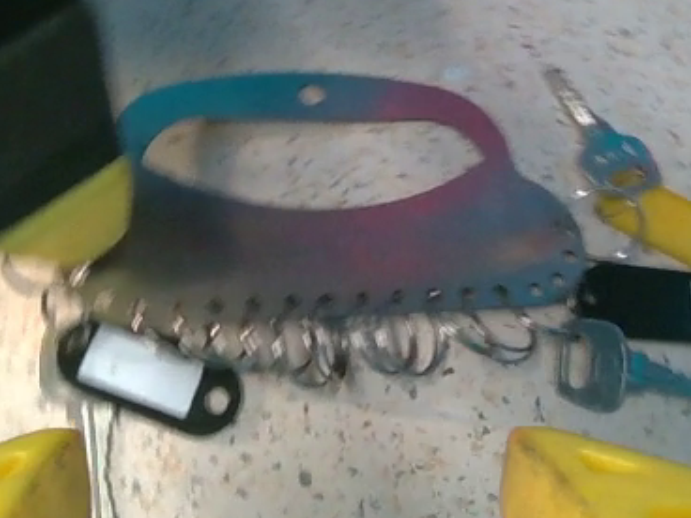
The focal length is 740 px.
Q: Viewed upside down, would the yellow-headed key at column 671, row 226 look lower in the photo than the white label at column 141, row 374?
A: Yes
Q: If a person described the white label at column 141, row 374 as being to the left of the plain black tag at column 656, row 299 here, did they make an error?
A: No
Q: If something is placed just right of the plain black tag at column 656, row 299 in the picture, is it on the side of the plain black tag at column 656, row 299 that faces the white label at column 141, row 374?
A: No
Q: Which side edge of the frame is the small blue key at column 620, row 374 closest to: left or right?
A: Right
